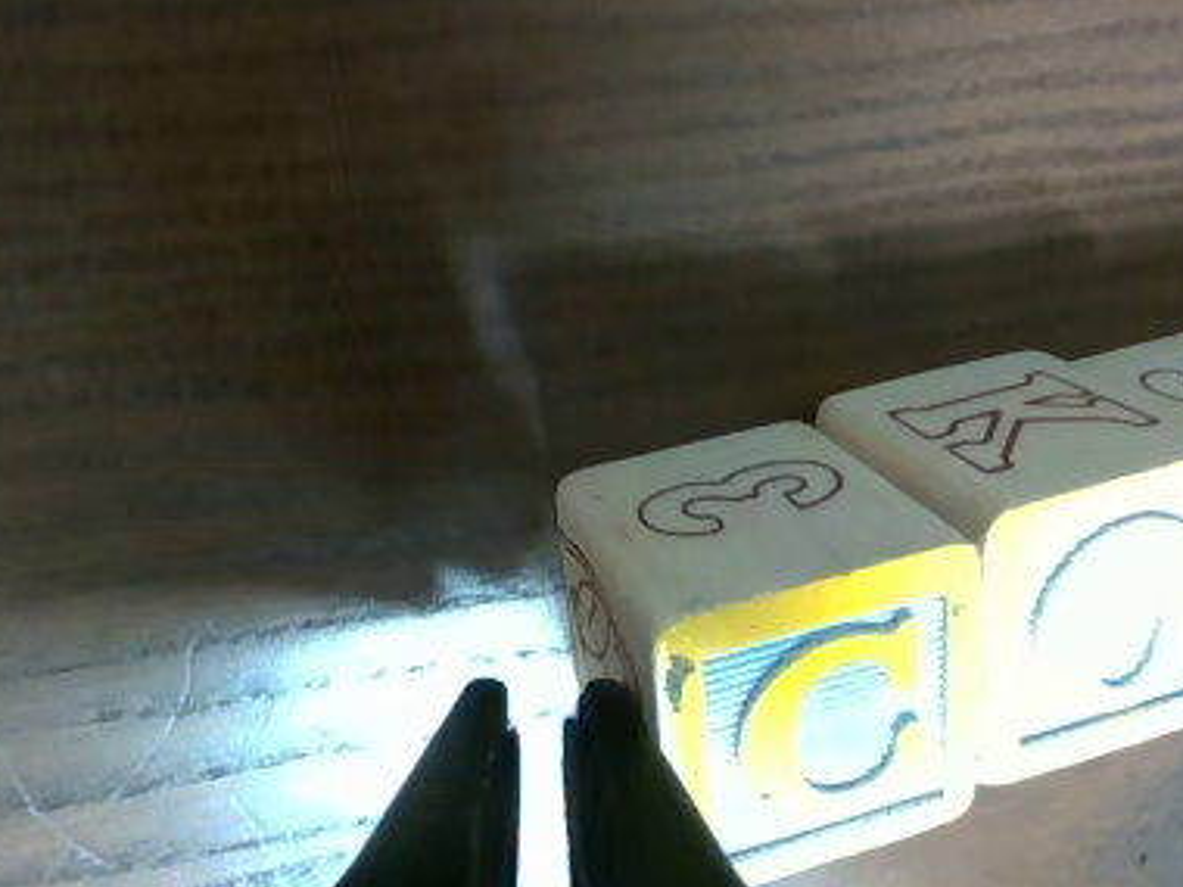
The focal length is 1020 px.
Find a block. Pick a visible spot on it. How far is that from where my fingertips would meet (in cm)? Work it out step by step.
Where the fingertips would meet: at (520, 740), depth ≈ 9.5 cm
Block: at (1109, 502), depth ≈ 8.7 cm
Ahead = object depth − fingertip depth = 8.7 − 9.5 = -0.8 cm
Right of the fingertips ≈ 5.1 cm
Down from the fingertips ≈ -2.3 cm
Distance = √(ahead² + right² + down²) = √((-0.8)² + 5.1² + (-2.3)²) = 5.7 cm
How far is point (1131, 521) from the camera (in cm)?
8.8
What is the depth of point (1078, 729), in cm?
9.4
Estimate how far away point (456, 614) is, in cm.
10.8
